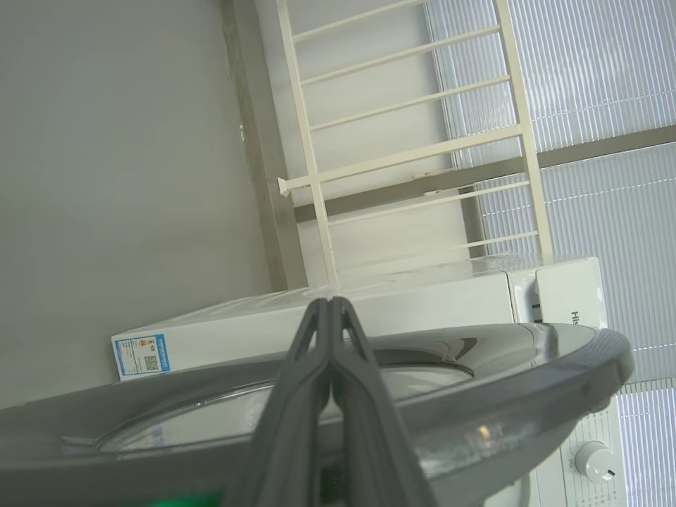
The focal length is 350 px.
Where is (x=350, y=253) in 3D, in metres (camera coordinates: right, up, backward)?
(0.042, -0.004, -1.218)

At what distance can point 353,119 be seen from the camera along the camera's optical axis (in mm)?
1161

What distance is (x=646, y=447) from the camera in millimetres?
1052

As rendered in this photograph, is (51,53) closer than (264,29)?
Yes

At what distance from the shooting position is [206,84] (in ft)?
3.27

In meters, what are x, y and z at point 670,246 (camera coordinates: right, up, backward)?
(1.021, 0.020, -1.015)

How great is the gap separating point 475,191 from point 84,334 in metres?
1.06

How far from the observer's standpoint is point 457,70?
107.8 centimetres

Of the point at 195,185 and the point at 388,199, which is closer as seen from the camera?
the point at 195,185

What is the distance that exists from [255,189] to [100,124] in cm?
57.6

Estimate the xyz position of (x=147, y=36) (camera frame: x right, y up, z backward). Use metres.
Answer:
(-0.456, 0.518, -0.792)

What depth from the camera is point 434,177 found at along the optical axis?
44.79 inches

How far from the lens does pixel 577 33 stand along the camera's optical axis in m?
1.02

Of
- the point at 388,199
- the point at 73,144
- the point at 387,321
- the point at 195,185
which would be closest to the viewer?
the point at 387,321

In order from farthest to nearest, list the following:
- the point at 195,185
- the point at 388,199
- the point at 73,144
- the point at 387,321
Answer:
the point at 388,199
the point at 195,185
the point at 73,144
the point at 387,321

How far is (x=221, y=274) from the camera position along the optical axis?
37.00 inches

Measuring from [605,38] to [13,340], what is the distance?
159.1cm

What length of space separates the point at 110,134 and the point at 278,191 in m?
0.57

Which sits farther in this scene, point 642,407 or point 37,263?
point 642,407

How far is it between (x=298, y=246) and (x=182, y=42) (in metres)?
0.70

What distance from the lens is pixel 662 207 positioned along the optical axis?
1.01 metres

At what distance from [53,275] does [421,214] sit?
38.25 inches

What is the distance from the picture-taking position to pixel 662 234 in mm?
1017
